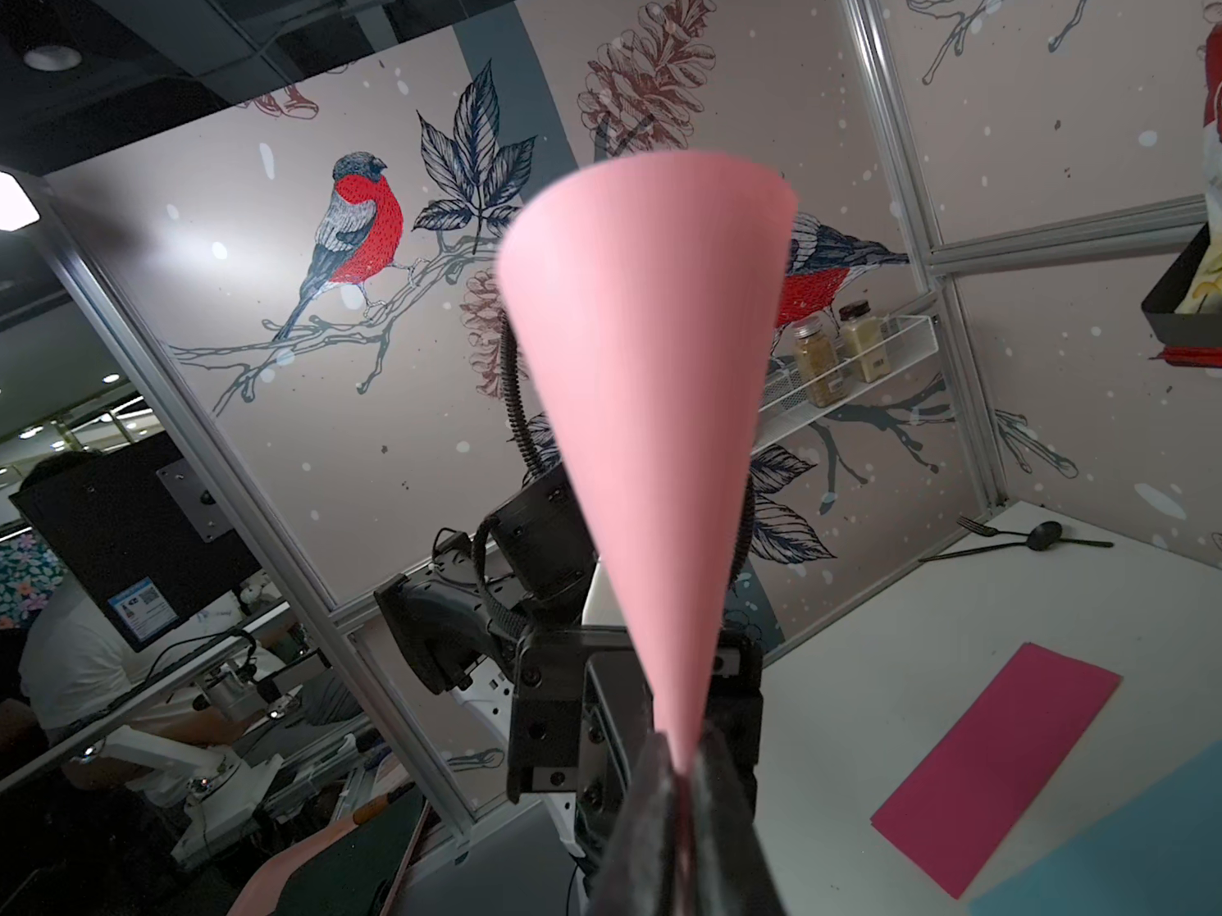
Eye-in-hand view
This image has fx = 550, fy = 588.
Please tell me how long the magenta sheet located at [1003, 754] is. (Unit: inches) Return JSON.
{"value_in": 11.6}
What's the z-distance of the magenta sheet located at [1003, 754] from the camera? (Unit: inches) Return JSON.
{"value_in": 23.4}
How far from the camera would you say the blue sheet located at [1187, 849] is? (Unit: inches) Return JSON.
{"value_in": 18.3}
